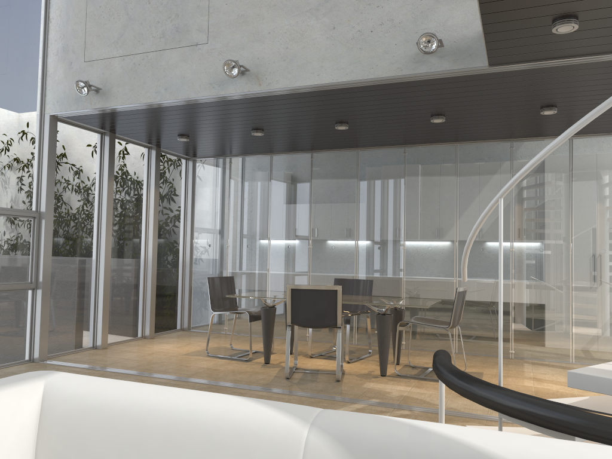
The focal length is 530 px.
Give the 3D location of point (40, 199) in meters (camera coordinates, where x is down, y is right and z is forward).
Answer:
(-0.33, -2.89, 5.78)

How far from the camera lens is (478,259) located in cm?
668

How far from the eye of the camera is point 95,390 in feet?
6.33

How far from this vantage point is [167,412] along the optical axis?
1.77 m

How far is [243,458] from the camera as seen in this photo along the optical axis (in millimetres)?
1610

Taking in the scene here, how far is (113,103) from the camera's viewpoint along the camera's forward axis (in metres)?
5.47

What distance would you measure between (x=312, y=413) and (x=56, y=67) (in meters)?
5.49

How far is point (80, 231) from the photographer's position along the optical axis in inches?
251

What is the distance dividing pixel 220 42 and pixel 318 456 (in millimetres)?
4332

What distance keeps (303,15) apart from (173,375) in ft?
11.8

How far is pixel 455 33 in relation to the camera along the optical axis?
4203 millimetres

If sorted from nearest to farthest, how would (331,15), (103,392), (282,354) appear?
(103,392) → (331,15) → (282,354)

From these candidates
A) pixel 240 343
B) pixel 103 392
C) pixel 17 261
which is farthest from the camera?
pixel 240 343

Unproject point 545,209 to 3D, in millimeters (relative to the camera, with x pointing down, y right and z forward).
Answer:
(-242, 2899, 6419)

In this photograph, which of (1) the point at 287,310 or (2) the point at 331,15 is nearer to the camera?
(2) the point at 331,15

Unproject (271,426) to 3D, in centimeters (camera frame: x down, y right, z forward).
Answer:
(61, -11, 163)

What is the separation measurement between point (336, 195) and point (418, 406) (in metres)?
3.72

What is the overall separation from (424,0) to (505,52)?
90 cm

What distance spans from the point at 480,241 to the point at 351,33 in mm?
3349

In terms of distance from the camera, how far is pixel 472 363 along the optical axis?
240 inches

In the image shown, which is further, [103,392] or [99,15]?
[99,15]

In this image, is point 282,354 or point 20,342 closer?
point 20,342

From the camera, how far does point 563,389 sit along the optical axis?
4.98 m
